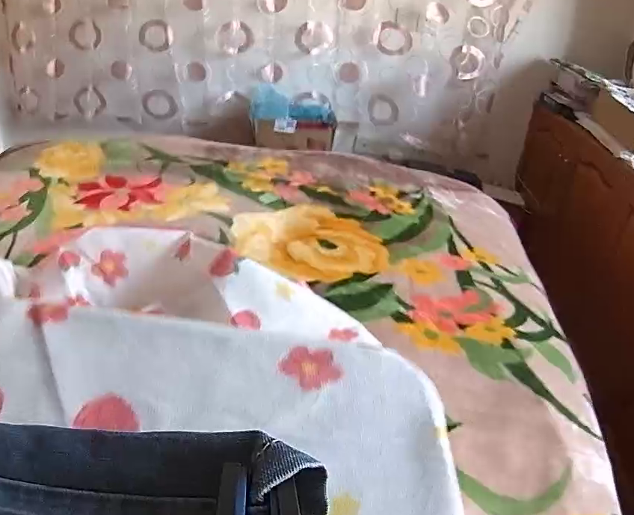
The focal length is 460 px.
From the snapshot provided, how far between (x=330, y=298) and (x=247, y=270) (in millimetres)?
254

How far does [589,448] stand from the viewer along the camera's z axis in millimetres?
560

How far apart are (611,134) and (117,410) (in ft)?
5.51

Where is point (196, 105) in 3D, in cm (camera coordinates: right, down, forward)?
(-48.9, -67.2, 191.3)

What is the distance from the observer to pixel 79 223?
0.91 m

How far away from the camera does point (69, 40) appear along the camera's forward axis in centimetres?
172.4

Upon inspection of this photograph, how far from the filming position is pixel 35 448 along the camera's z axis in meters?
0.15

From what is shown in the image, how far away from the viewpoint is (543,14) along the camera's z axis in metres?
1.62

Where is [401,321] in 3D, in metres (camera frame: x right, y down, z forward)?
(0.139, 0.102, 0.763)

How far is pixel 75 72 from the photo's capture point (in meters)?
1.80

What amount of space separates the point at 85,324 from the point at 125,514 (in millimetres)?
155

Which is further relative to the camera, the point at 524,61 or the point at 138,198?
the point at 524,61

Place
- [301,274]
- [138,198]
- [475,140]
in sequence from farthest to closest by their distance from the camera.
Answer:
[475,140], [138,198], [301,274]

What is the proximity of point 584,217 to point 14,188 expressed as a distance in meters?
1.71

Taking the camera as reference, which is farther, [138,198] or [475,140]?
[475,140]

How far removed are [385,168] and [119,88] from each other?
1244mm

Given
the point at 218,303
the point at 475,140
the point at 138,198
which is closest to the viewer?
the point at 218,303

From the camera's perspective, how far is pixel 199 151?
1.30m

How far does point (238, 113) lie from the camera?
193.3cm

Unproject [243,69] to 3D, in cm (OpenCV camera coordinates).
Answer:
(-27.7, -79.4, 184.5)

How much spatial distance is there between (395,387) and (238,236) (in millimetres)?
713

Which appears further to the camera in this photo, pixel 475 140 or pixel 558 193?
pixel 475 140

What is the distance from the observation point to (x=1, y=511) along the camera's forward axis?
0.14 meters
